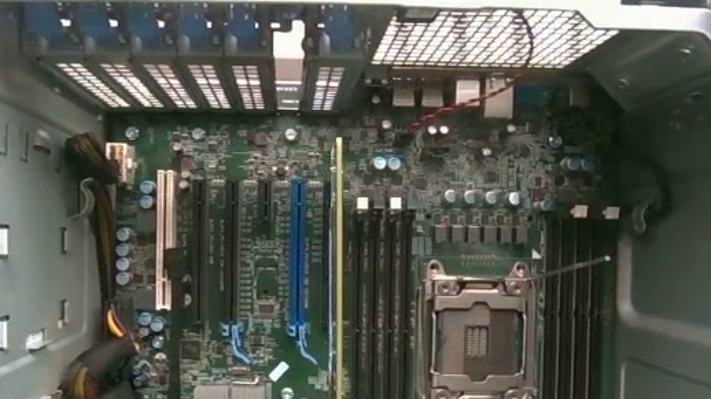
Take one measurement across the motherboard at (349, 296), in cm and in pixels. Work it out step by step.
True size ≈ 31.4 cm
Opposite edges: (117, 305), (612, 286)
Size in the image = √((612 - 117)² + (305 - 286)²) = 495 px
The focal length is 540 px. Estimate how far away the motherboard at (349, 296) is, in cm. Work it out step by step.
Depth = focal length · true size / size in the image = 540 · 31.4 / 495 = 34.3 cm
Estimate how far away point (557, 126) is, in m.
0.348
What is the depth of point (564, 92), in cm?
33.0
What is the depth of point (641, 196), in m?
0.329
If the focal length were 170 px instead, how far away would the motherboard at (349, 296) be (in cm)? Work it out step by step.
Depth = focal length · true size / size in the image = 170 · 31.4 / 495 = 10.8 cm
